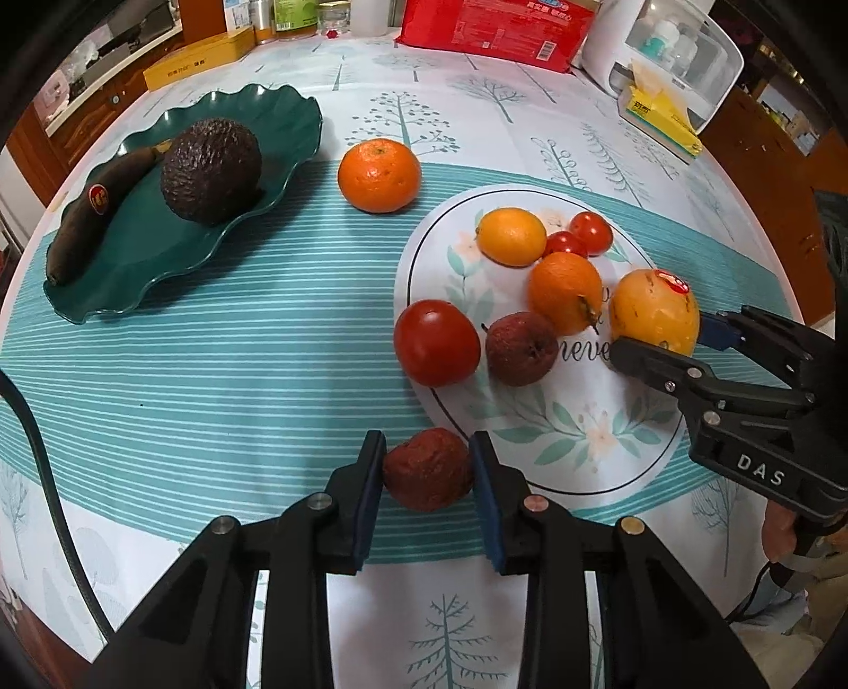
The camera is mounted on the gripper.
- Find which of the green plate at (157, 243) and the dark avocado at (213, 164) lies farther from the camera.
- The green plate is deeper.
- In this image, is the red fruit at (437, 343) narrower than 4.6 centimeters?
- yes
- Can you tell how far the red fruit at (437, 343) is from the camera?
- The depth is 11.9 centimeters.
